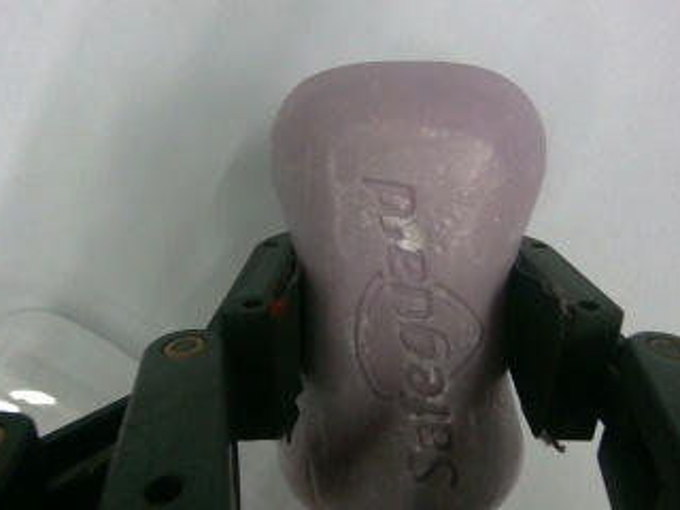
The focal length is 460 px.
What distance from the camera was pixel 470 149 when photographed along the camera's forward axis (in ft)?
0.226

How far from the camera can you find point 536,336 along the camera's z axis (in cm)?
7.4

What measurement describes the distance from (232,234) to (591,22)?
0.111 metres

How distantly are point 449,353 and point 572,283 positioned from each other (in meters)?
0.023

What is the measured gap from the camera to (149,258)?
0.437 ft

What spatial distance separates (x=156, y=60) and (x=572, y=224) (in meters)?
0.121

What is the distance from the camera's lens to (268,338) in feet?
0.227

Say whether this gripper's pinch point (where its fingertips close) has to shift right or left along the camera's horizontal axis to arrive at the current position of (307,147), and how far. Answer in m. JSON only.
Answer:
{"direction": "left", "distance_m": 0.019}

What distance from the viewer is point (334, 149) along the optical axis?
70 mm

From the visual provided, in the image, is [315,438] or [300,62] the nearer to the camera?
[315,438]

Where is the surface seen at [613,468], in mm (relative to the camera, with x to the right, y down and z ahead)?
(41, 32, 67)

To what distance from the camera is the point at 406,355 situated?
7.1 centimetres

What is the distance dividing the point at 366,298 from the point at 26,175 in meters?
0.115

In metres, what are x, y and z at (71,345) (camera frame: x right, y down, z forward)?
(-0.079, 0.027, 0.138)

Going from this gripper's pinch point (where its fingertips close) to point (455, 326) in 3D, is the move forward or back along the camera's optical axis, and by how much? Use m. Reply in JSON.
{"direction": "back", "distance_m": 0.042}

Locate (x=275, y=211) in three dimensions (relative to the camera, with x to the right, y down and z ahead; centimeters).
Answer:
(-1.8, -1.2, 12.9)

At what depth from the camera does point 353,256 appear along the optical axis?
0.232ft

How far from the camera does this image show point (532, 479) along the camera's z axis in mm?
134

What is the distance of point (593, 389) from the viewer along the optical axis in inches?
2.72

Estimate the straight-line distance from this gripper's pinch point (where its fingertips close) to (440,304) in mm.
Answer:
43

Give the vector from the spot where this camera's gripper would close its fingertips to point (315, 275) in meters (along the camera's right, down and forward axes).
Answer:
(-0.018, -0.004, -0.038)

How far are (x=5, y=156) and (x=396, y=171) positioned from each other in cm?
12.2

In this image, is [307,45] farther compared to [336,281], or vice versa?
[307,45]

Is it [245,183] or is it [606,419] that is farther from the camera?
[245,183]

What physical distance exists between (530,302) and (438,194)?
25 mm
